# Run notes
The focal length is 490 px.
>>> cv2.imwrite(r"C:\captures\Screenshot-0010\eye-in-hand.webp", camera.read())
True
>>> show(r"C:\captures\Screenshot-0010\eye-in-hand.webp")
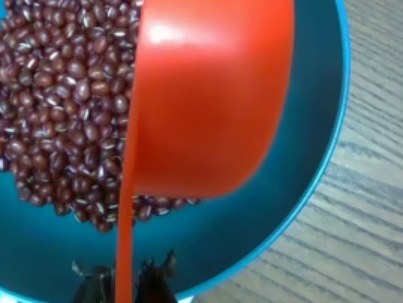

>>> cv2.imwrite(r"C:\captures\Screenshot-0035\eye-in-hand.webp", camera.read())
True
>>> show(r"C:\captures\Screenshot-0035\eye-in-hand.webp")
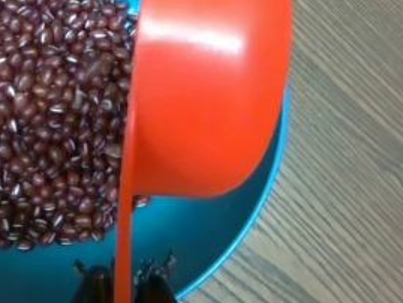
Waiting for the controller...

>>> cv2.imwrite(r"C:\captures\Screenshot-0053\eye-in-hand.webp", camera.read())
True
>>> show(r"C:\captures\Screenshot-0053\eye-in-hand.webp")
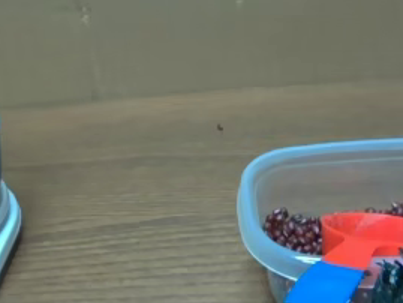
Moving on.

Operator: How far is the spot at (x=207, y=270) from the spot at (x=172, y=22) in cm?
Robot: 33.3
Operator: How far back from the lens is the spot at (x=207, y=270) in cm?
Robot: 35.8
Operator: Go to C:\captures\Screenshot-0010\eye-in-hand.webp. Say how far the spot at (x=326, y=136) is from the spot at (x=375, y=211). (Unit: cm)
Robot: 11.4
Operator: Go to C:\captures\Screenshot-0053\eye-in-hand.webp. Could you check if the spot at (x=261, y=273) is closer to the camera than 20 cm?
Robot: nope
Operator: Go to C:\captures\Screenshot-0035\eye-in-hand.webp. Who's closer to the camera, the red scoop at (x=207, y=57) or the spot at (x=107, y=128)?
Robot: red scoop at (x=207, y=57)
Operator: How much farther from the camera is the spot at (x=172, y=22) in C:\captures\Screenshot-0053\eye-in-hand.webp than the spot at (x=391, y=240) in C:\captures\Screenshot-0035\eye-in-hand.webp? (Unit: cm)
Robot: 28.2
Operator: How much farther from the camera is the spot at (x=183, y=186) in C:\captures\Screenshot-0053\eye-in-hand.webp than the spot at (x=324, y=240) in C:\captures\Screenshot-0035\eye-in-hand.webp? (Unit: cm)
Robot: 15.8
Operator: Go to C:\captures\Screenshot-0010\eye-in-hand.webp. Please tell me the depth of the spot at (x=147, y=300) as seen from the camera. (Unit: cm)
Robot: 7.8
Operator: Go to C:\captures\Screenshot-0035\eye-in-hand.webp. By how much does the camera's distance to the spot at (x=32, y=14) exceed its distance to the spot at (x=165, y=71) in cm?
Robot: 10.5
